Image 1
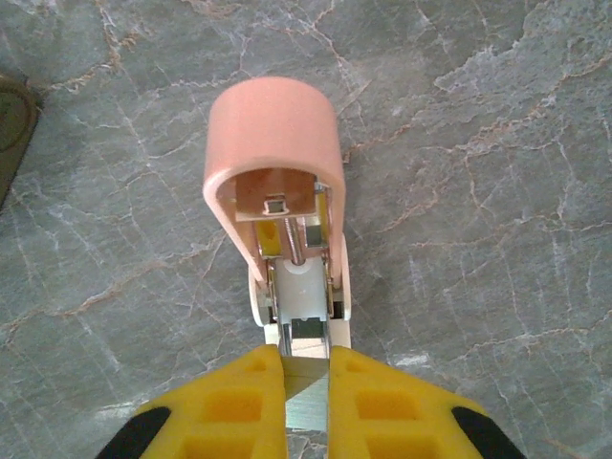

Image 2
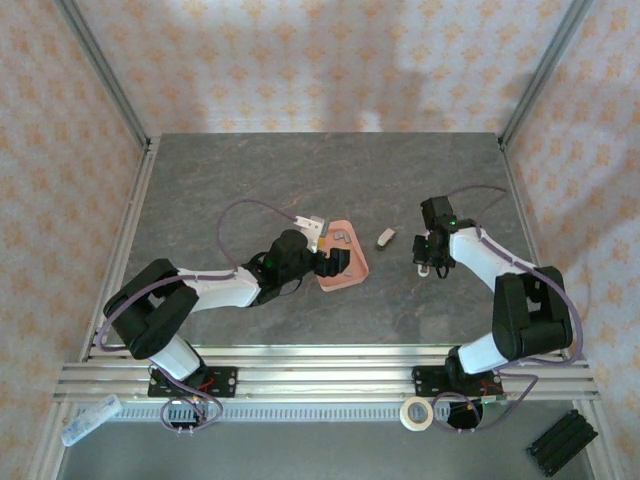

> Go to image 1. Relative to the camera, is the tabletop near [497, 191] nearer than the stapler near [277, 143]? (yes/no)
no
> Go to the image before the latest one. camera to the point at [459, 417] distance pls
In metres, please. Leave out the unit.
0.060
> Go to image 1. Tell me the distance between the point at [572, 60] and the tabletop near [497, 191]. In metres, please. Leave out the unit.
0.045
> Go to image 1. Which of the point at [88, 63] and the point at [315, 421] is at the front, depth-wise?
point at [315, 421]
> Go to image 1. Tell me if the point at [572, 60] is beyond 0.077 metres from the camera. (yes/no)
yes
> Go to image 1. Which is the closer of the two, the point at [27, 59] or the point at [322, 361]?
point at [322, 361]
